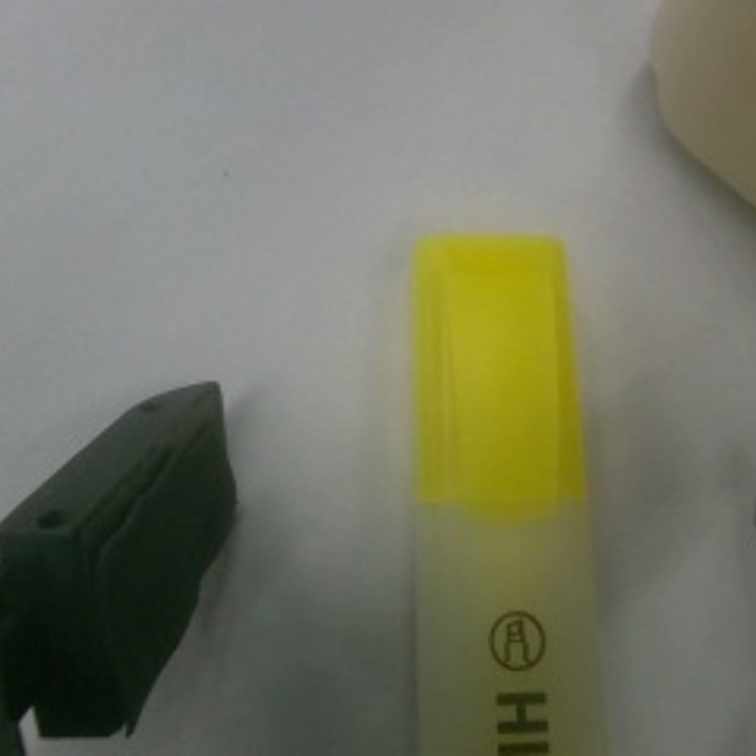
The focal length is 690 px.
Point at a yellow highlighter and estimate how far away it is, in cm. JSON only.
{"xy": [505, 603], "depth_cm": 9.0}
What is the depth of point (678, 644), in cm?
10.4
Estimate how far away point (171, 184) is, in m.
0.113
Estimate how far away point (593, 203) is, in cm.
12.0
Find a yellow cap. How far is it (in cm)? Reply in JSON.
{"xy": [496, 385], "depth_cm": 9.7}
